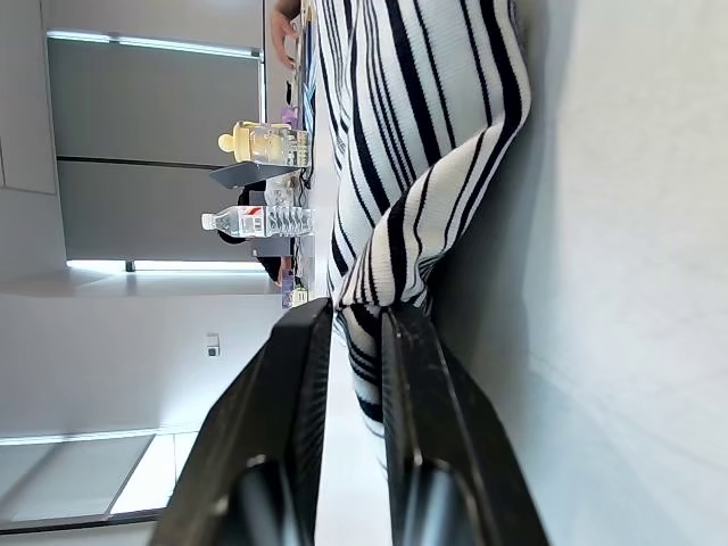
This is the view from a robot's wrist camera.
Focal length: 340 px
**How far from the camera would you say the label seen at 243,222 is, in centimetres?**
roughly 73.9 centimetres

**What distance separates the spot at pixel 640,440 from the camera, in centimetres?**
roughly 6.6 centimetres

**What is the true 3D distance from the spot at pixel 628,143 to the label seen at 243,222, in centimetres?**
roughly 75.2 centimetres

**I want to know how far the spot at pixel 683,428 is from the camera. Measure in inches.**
roughly 2.4 inches

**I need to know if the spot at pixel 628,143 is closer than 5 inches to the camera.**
yes

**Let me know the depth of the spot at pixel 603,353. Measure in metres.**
roughly 0.071 metres

